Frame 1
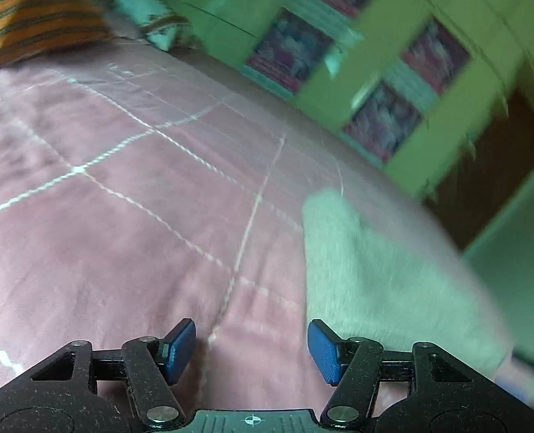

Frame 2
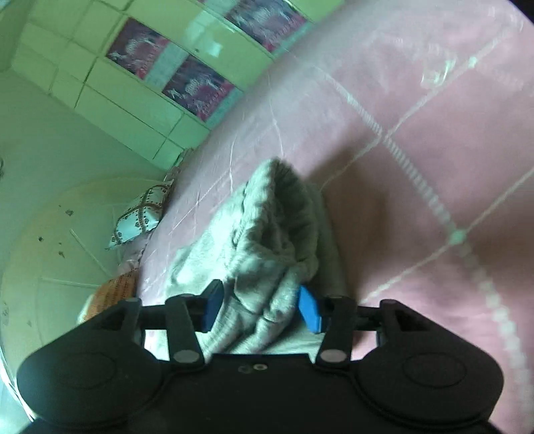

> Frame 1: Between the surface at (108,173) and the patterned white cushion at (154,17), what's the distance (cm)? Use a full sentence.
Measured point to point, the surface at (108,173) and the patterned white cushion at (154,17) are 83 centimeters apart.
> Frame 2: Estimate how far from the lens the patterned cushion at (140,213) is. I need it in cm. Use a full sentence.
The patterned cushion at (140,213) is at a depth of 116 centimeters.
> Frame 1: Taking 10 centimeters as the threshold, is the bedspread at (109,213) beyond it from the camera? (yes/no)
yes
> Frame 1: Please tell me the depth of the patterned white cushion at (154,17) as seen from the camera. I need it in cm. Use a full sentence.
The image puts the patterned white cushion at (154,17) at a depth of 77 centimeters.
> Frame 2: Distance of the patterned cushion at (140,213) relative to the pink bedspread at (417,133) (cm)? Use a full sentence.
The actual distance between the pink bedspread at (417,133) and the patterned cushion at (140,213) is close to 123 centimeters.
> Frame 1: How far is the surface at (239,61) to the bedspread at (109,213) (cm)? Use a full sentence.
As the crow flies, the surface at (239,61) to the bedspread at (109,213) is 196 centimeters.
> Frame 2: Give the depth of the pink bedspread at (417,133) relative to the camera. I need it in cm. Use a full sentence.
The estimated depth of the pink bedspread at (417,133) from the camera is 20 centimeters.
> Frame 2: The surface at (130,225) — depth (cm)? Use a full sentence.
Relative to the camera, the surface at (130,225) sits at a depth of 116 centimeters.
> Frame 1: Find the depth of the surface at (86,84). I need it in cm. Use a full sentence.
The surface at (86,84) is at a depth of 36 centimeters.
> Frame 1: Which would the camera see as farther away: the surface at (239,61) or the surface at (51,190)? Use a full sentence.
Of the surface at (239,61) and the surface at (51,190), the more remote from the camera is the surface at (239,61).
